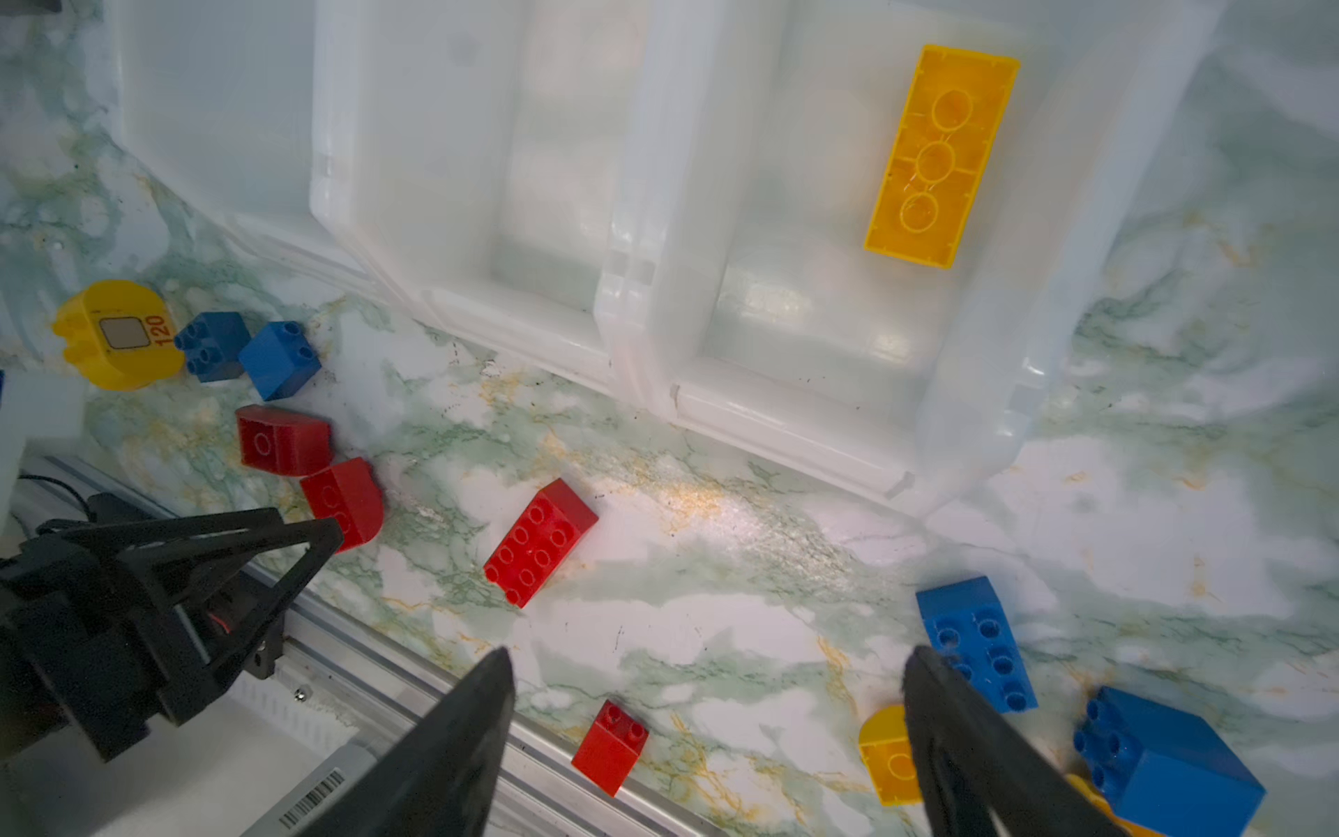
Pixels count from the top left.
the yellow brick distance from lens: 164 mm
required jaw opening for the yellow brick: 32 mm
